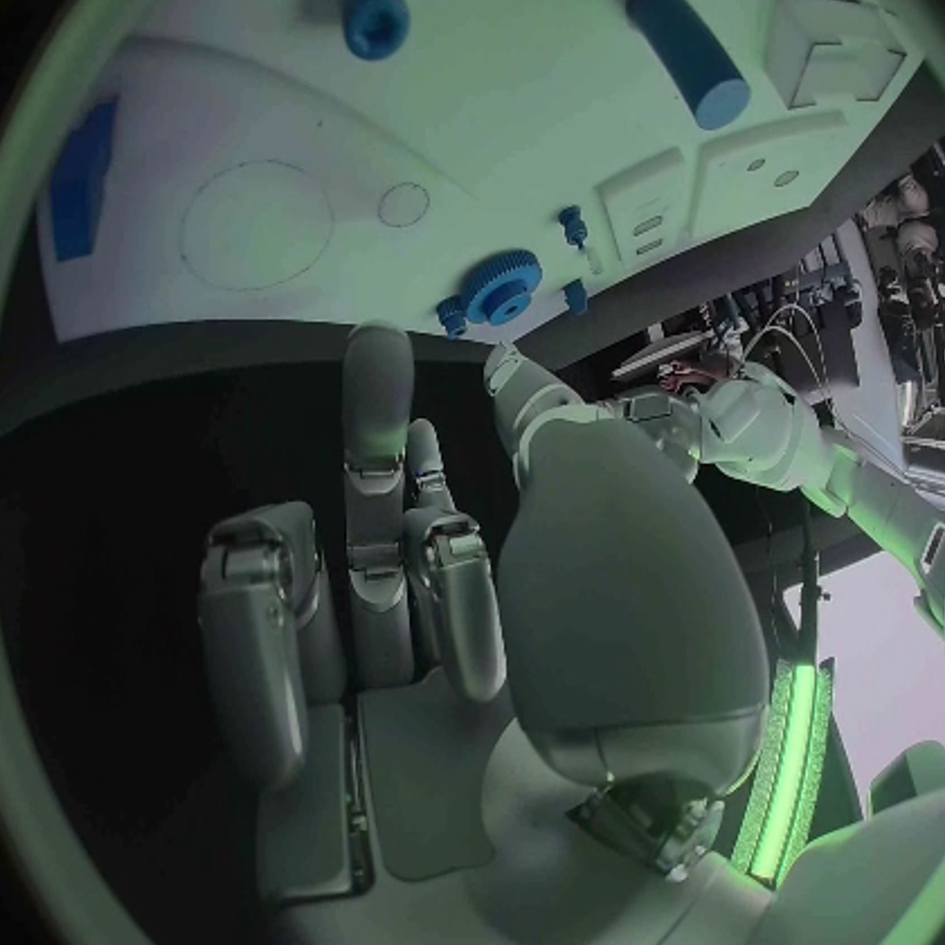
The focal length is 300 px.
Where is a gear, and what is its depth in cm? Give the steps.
Pixel: (500, 289)
Edge pixels: (465, 307), (541, 269)
Apparent span = sqrt((541 - 465)^2 + (307 - 269)^2) = 85 px
Real span: about 5.8 cm
Distance from the camera = focal length * real span / apparent span = 300 * 5.8 / 85 = 20.5 cm
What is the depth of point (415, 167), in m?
0.095
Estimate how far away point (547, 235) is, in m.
0.177
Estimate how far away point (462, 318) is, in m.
0.217
